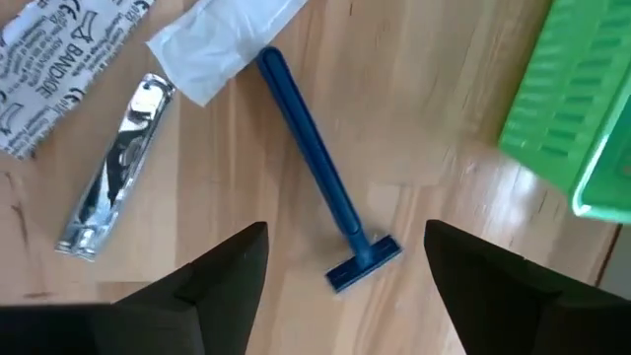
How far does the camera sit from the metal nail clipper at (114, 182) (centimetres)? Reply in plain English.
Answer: Looking through the camera, the metal nail clipper at (114, 182) is about 12.5 centimetres away.
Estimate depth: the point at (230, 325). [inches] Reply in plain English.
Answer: The estimated depth of the point at (230, 325) from the camera is 2.8 inches.
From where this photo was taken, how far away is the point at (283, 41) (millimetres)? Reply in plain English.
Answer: From the lens, the point at (283, 41) is about 129 millimetres away.
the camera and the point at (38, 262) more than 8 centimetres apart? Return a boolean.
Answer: True
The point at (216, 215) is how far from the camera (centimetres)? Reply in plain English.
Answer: The range from the camera to the point at (216, 215) is 14.5 centimetres.
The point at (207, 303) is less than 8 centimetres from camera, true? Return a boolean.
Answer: True
